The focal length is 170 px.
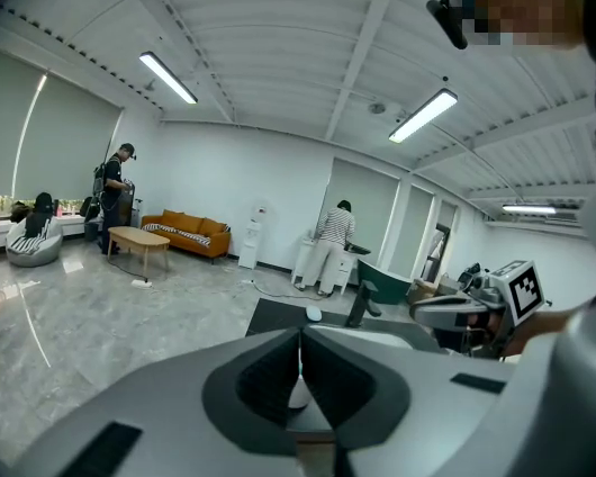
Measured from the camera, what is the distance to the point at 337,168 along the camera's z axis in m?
3.220

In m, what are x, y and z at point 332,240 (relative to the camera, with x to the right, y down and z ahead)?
(0.516, 0.024, 2.520)

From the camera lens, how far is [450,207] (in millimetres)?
3357

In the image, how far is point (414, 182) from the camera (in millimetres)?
3219

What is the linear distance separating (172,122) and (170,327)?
4206 millimetres

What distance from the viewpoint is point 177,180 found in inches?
119.08

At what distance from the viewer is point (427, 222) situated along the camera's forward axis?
11.083ft

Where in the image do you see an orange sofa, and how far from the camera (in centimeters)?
[187, 227], 288.5 centimeters

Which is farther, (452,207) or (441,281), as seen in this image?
(452,207)

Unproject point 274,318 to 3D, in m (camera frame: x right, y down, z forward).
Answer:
(-0.080, 0.278, 0.546)

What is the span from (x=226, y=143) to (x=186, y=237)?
2.005 m

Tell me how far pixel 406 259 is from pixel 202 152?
494.8cm

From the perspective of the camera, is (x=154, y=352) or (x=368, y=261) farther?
(x=368, y=261)

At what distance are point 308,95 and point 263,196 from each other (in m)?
1.867

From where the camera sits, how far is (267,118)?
285.9 centimetres

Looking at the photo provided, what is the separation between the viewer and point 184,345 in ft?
3.239

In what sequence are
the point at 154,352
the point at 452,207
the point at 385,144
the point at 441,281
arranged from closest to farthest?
the point at 154,352 < the point at 441,281 < the point at 385,144 < the point at 452,207

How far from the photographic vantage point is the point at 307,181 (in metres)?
3.163
